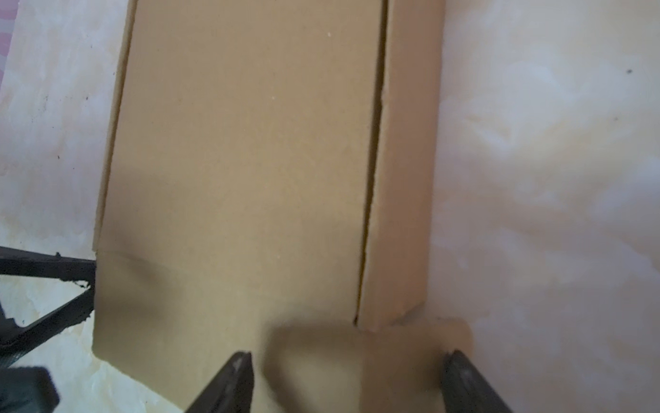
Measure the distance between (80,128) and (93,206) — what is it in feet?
0.26

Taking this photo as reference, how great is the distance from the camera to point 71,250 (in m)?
0.29

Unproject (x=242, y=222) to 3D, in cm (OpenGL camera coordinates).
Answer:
(-3.0, -0.5, -11.2)

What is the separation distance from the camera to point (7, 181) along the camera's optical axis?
0.39 m

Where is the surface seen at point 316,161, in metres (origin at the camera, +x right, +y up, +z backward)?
(-0.004, 0.013, -0.097)

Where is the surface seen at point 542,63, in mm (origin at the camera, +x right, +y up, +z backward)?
(77, 49, -110)

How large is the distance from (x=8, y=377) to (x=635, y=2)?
22.1cm

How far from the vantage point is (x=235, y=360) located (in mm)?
91

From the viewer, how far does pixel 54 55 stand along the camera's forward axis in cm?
35.4

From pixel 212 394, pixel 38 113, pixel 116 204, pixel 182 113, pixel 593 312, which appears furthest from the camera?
pixel 38 113

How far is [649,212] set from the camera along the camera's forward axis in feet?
0.30

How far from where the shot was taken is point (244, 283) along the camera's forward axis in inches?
4.35

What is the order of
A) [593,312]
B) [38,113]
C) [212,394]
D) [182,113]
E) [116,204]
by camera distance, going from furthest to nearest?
[38,113], [116,204], [182,113], [593,312], [212,394]

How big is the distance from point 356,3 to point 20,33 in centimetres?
54.4

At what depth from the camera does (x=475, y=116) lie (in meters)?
0.12

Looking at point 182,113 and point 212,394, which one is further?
point 182,113

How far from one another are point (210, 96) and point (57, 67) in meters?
0.34

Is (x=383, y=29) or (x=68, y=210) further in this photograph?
(x=68, y=210)

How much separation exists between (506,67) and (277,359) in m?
0.12

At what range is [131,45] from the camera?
164 millimetres

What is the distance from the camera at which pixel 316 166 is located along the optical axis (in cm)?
9.7

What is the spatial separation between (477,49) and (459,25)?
1.3 cm
